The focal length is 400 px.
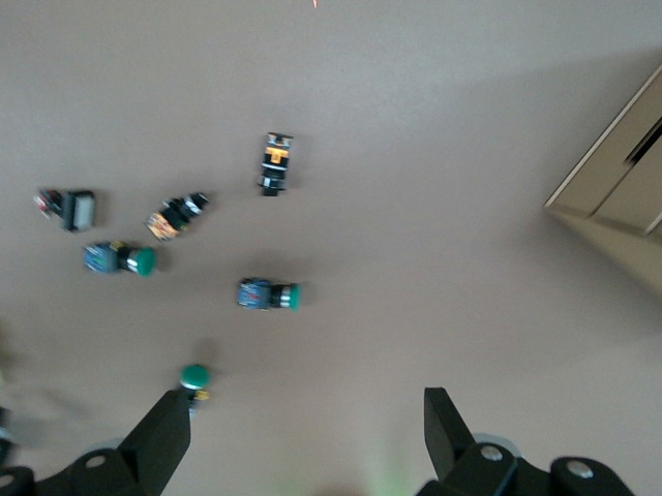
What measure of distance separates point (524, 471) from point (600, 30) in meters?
0.560

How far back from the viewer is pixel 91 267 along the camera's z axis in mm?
507

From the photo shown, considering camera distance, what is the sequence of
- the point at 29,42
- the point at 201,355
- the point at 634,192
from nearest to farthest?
1. the point at 634,192
2. the point at 29,42
3. the point at 201,355

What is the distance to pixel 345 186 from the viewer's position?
51.8 centimetres

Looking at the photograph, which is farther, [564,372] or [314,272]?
[564,372]

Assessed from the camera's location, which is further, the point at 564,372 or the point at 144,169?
the point at 564,372

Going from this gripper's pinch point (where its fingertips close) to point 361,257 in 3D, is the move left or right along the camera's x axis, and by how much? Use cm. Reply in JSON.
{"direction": "right", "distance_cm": 4.9}

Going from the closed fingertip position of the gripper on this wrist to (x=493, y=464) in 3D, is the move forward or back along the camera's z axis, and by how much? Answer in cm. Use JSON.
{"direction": "back", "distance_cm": 6.5}

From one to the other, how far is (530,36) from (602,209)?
0.222 metres

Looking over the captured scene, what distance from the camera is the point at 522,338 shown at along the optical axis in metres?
0.590

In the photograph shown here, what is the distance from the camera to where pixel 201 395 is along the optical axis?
58.5 cm

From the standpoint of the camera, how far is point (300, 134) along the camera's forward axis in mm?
497

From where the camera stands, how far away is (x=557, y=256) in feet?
1.823

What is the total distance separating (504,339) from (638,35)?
422mm

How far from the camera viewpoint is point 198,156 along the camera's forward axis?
50.0cm

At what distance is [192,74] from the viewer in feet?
1.554

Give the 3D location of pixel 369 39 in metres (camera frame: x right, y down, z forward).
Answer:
(0.043, -0.248, 0.470)

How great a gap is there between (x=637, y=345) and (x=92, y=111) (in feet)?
2.705

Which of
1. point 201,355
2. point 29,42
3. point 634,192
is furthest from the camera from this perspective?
point 201,355

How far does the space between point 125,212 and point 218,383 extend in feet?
0.914

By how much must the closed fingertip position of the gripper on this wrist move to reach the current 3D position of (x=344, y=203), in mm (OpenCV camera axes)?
(26, -121, 360)

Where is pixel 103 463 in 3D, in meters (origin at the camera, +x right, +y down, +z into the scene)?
(-0.059, 0.055, 0.102)

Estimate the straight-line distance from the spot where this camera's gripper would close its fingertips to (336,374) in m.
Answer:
0.451

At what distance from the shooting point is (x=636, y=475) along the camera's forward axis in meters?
0.669

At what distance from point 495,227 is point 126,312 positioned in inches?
20.57

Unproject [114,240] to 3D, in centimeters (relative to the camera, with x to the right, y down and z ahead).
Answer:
(-29.0, -1.2, 52.7)
